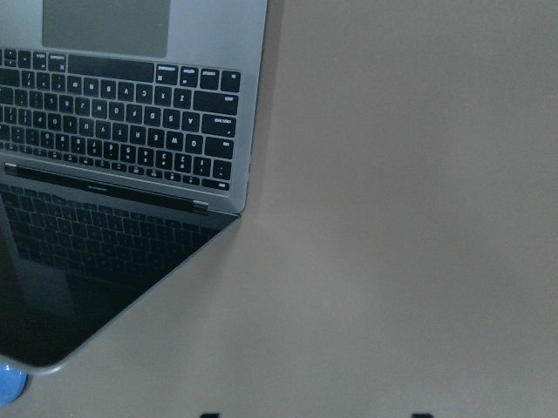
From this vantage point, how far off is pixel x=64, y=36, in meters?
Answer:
0.374 m from the camera.
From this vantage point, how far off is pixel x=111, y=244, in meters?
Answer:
0.287 m from the camera.
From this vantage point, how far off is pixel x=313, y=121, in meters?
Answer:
0.325 m from the camera.
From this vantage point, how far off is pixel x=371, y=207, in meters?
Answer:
0.323 m from the camera.
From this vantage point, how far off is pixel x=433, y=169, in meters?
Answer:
0.304 m from the camera.
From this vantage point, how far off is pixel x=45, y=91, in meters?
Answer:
0.391 m from the camera.
